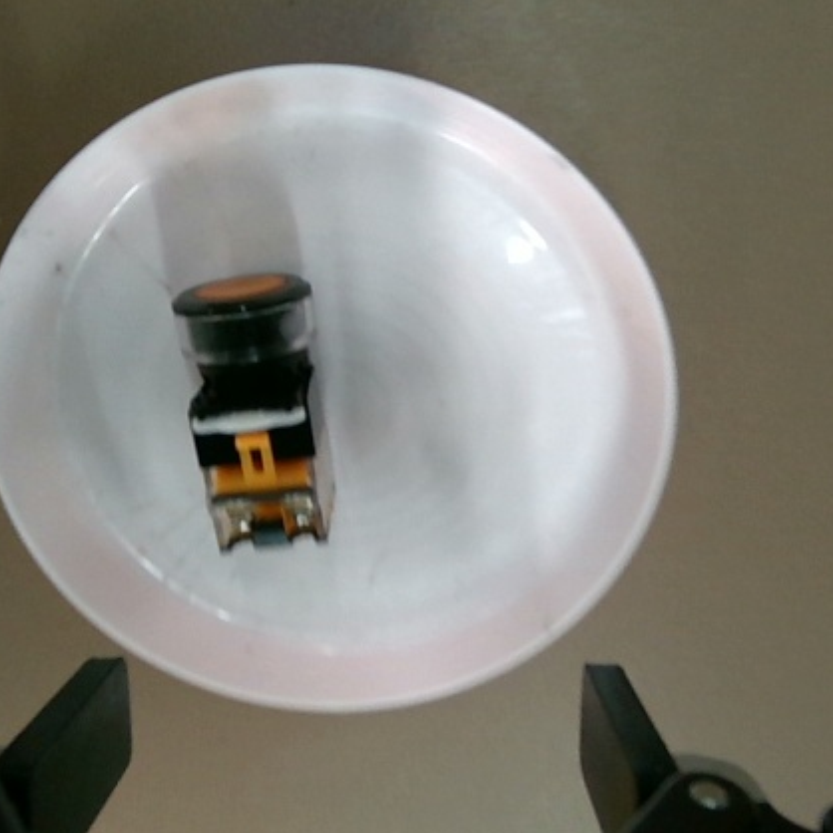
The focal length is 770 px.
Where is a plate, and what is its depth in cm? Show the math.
Pixel: (606, 317)
Opposite edges: (327, 66), (327, 712)
Apparent size = 712 - 66 = 646 px
Actual size: about 18.5 cm
Distance = focal length * actual size / apparent size = 770 * 18.5 / 646 = 22.1 cm
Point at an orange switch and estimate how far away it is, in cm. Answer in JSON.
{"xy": [256, 421], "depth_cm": 18.7}
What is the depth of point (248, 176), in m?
0.20
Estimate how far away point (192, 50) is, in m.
0.19
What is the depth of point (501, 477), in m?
0.23
